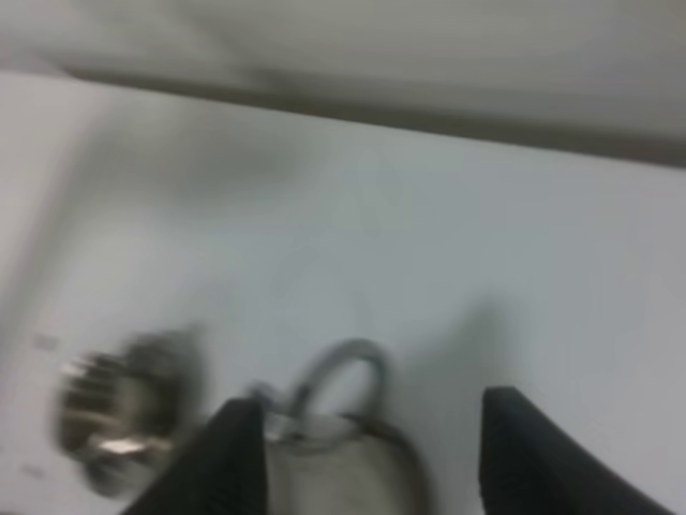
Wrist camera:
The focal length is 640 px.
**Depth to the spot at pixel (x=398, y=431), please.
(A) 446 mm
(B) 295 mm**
(B) 295 mm

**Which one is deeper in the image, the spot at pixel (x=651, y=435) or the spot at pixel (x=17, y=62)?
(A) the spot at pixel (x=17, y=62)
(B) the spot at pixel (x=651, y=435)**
(A) the spot at pixel (x=17, y=62)

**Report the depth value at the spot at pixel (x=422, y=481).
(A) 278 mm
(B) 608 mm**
(A) 278 mm

